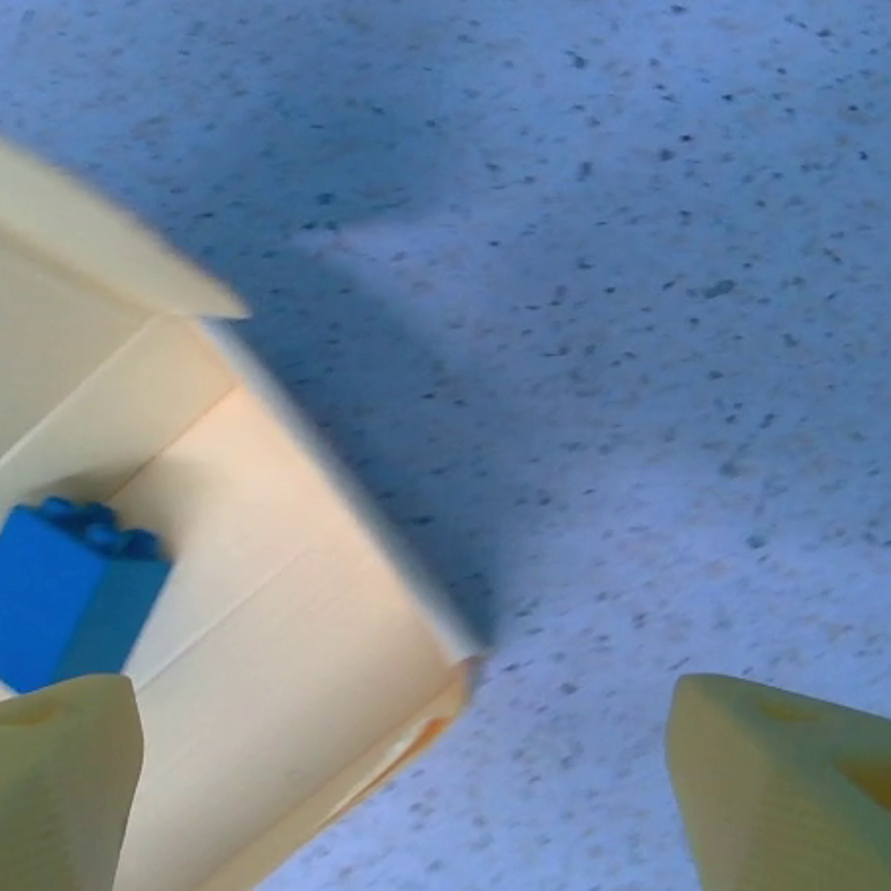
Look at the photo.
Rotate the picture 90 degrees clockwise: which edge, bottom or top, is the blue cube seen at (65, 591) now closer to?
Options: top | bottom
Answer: top
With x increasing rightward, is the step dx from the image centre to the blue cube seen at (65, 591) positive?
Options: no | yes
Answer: no
